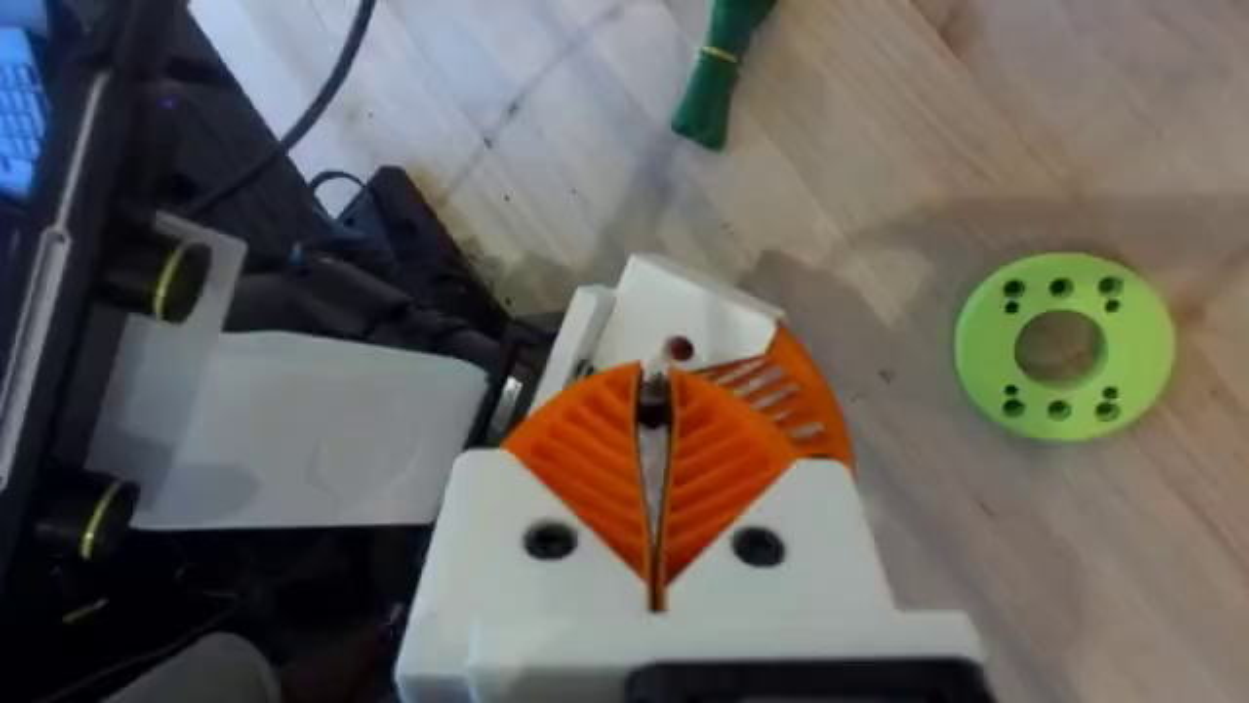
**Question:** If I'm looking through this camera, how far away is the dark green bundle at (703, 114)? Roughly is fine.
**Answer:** 15 inches

